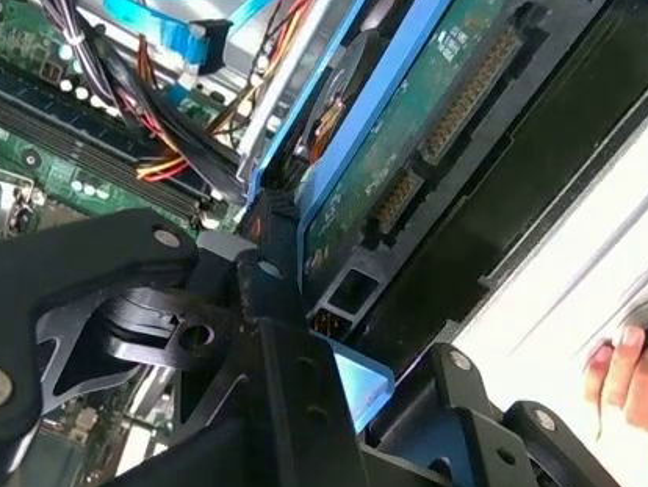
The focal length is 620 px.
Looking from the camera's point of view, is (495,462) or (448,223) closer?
(495,462)

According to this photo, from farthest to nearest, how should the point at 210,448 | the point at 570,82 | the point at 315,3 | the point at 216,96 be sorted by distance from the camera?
1. the point at 216,96
2. the point at 315,3
3. the point at 570,82
4. the point at 210,448

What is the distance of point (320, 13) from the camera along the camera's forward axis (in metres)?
0.211

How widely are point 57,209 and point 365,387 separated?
12.29 inches

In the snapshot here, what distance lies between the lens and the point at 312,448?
7.3cm

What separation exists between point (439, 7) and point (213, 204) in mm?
262

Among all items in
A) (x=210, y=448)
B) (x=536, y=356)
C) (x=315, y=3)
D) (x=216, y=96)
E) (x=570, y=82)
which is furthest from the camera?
(x=536, y=356)

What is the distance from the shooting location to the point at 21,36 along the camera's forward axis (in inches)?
13.13

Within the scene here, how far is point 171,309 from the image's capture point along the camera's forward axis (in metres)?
0.102

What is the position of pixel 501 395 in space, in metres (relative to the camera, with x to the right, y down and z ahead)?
(0.136, 0.117, 0.477)

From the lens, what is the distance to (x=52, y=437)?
1.343ft

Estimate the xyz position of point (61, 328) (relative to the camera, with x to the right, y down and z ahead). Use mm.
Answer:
(-37, 12, 85)

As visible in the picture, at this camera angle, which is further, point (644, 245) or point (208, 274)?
point (644, 245)

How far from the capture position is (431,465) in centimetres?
10.0

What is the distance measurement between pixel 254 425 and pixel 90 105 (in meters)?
0.309

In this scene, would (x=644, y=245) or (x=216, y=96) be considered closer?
(x=216, y=96)

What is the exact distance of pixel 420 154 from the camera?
4.43 inches

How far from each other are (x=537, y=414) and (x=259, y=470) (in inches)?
2.66

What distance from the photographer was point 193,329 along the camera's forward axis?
10.6cm

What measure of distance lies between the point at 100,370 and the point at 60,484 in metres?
0.352

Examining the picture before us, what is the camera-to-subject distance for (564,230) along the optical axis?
41.6 centimetres

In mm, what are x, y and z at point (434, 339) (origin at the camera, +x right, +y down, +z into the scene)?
(22, 19, 125)
